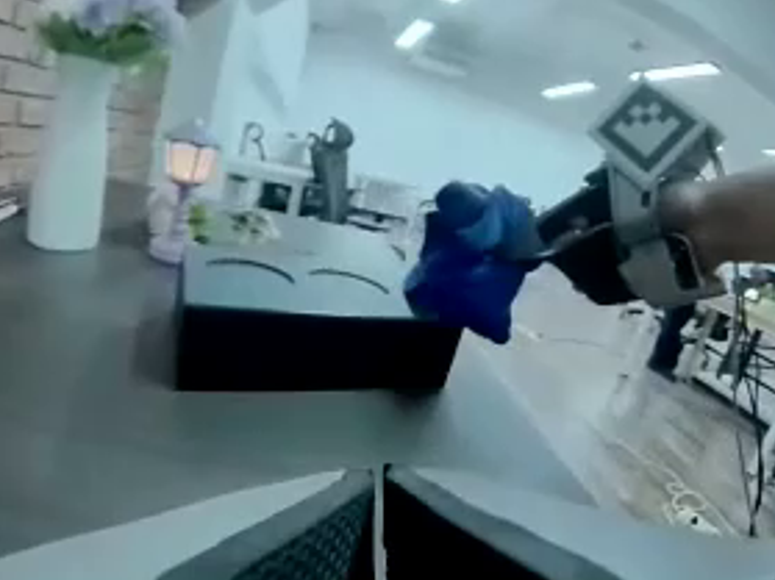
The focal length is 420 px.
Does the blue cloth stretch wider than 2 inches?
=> yes
